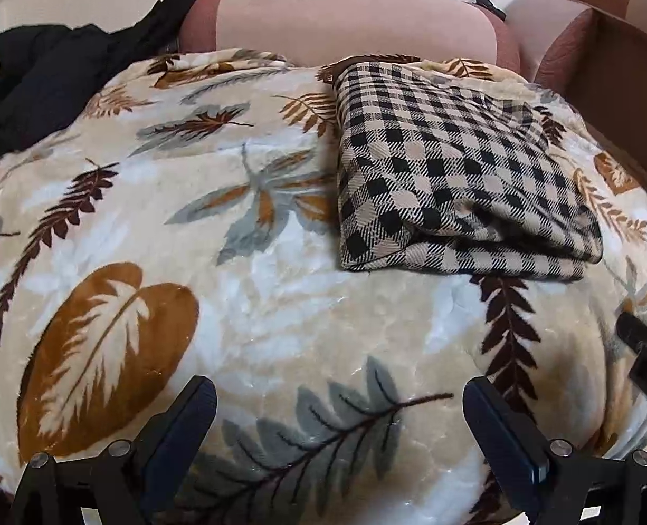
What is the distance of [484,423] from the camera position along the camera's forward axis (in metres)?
0.085

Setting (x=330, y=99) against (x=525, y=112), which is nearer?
(x=525, y=112)

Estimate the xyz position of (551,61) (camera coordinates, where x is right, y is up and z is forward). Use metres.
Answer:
(0.581, 0.549, 0.566)

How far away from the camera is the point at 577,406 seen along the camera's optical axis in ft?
0.493

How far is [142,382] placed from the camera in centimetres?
14.6

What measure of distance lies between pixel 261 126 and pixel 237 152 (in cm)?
6.7

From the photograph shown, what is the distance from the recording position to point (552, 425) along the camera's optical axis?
143 mm

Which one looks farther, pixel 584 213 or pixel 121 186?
pixel 121 186

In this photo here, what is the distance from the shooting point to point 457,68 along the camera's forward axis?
0.573 metres

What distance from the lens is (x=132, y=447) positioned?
0.064 m

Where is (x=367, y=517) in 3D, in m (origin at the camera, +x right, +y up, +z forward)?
(0.019, -0.123, 0.119)

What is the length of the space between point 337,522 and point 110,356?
5.98 inches

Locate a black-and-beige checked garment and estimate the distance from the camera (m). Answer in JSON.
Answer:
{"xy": [453, 173], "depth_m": 0.211}

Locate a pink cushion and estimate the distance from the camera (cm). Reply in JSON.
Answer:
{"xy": [343, 20], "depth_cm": 54.9}

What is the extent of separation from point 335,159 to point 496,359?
0.231 meters

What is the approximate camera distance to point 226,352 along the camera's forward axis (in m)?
0.162

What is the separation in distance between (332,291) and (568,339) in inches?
6.79

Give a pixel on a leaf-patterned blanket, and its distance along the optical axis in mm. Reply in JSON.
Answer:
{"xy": [257, 273], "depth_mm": 200}

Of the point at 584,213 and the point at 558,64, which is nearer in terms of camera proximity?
the point at 584,213

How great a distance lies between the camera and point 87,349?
0.152 meters
